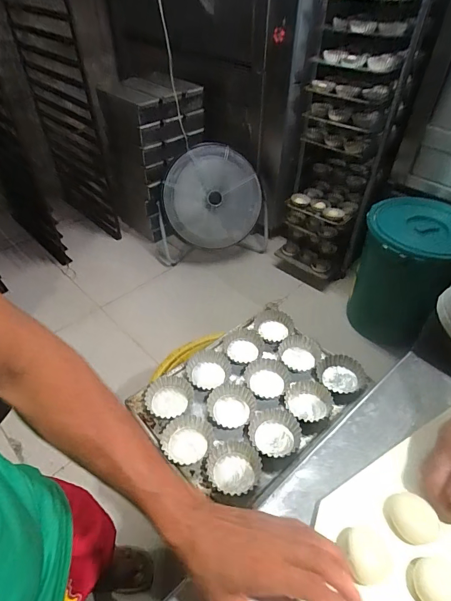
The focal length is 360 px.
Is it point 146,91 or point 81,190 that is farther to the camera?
point 81,190

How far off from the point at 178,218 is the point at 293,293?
0.72 meters

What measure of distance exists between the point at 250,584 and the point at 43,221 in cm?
200.6

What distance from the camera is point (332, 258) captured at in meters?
1.86

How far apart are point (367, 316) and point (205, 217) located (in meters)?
0.92

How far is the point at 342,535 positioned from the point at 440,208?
146.9 centimetres

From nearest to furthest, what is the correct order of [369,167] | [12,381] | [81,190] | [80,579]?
[12,381] → [80,579] → [369,167] → [81,190]

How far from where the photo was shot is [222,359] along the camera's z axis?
82.3 centimetres

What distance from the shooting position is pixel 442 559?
1.245 feet

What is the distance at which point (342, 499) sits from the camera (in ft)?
1.40

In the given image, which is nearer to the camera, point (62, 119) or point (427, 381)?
point (427, 381)

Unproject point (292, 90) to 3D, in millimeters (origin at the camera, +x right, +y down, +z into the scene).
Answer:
(291, -913, 1554)

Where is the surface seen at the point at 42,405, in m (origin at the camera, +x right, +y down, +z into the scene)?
(-0.164, 0.095, 0.321)

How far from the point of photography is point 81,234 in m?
1.99

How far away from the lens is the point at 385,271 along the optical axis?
1553mm

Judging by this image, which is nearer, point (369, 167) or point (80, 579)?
point (80, 579)

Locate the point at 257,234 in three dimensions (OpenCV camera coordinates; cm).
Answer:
(18.9, -39.2, 211.4)

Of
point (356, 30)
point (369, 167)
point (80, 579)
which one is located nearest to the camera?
point (80, 579)

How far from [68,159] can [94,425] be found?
80.91 inches

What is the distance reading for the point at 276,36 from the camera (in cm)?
141.3

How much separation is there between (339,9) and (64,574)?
165.9 centimetres

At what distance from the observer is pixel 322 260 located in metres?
1.87

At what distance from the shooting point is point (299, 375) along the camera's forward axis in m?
0.80
